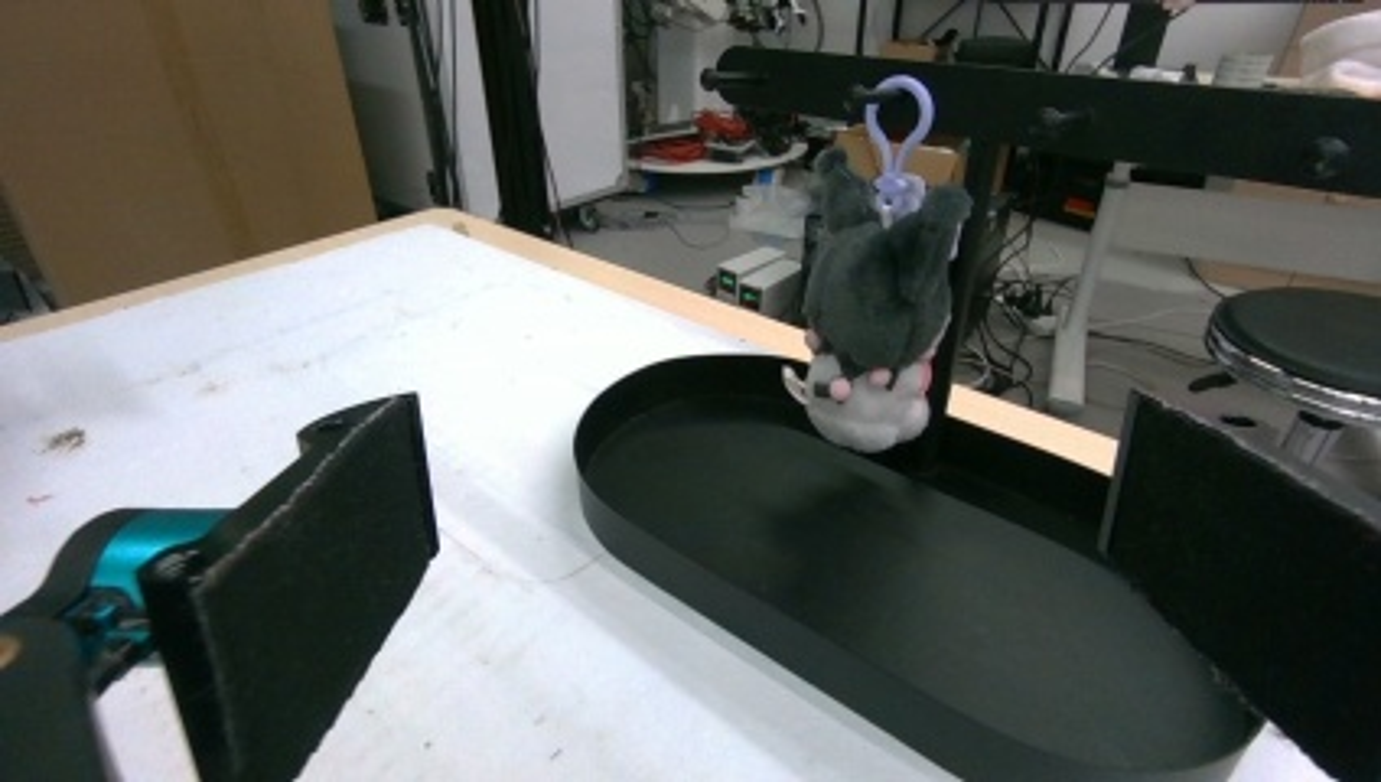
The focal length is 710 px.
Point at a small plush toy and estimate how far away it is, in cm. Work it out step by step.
Location: (881, 268)
Edges: (805, 293), (949, 319)
Size in pixels = sqrt((949 - 805)**2 + (319 - 293)**2) = 146 px
Actual size ~ 6.0 cm
Distance from the camera = focal length * actual size / size in pixels = 710 * 6.0 / 146 = 29.2 cm
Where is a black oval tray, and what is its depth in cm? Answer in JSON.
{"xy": [965, 630], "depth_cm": 28.0}
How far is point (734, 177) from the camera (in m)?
3.09
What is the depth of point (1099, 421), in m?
1.52
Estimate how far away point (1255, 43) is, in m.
1.90
